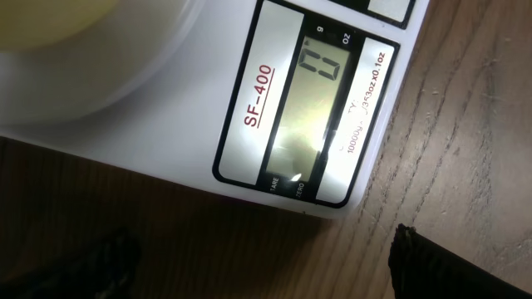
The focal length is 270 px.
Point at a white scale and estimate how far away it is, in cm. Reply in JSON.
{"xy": [253, 123], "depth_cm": 9.9}
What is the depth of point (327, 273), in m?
0.131
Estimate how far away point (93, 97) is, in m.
0.085
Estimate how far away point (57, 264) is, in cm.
6.5
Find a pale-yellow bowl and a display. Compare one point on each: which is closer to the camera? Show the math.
Pale-yellow bowl: pixel (39, 22), depth ≈ 7.8 cm
Display: pixel (322, 61), depth ≈ 10.0 cm
Comparison: 7.8 < 10.0
Closer to the camera: pale-yellow bowl
